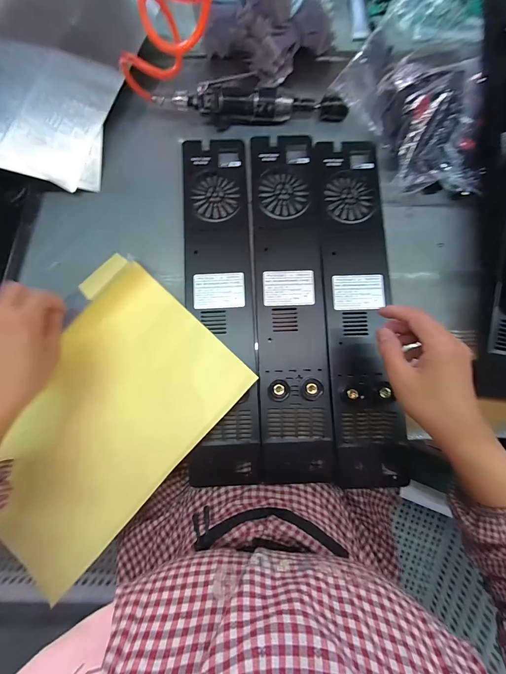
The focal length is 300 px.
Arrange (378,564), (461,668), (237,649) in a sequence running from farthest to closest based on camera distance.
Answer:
(378,564) → (461,668) → (237,649)

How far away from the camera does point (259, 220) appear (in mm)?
438

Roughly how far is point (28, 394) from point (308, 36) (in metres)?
0.627

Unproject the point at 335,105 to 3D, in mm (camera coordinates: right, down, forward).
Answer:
(126, -352, 448)

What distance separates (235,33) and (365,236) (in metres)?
0.370

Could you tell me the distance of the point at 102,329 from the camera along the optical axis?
1.294 feet

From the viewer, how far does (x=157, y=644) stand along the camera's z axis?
0.668 feet

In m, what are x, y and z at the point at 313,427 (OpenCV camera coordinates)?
(0.082, 0.121, 0.395)

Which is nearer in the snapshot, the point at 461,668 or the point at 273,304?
the point at 461,668

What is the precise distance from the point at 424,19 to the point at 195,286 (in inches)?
23.06

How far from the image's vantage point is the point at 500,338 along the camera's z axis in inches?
15.24

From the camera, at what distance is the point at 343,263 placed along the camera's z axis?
0.430 metres

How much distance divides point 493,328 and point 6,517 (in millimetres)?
682

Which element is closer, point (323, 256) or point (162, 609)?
point (162, 609)

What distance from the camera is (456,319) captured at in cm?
44.4

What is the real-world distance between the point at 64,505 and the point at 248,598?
0.301 metres

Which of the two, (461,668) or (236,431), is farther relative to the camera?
(236,431)

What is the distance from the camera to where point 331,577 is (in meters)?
0.247

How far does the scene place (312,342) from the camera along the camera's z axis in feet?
1.357

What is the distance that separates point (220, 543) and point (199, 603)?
0.423 ft

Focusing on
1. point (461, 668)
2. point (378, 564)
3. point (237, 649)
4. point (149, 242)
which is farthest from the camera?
point (149, 242)

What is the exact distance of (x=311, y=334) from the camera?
41.4cm

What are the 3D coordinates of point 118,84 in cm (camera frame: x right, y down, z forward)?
(-19.8, -37.1, 43.3)
